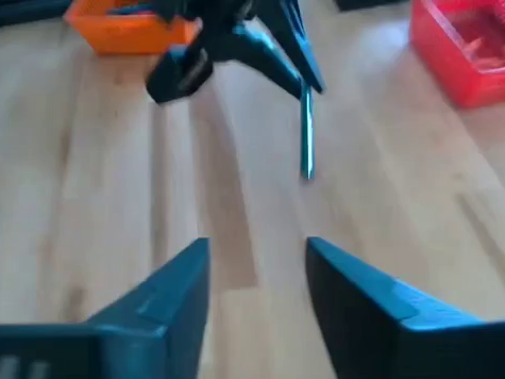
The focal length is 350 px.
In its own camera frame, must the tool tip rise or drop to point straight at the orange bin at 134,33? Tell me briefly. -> That's a move up.
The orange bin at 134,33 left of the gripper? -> yep
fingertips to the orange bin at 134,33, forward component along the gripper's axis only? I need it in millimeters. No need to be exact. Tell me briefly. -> Around 355 mm forward.
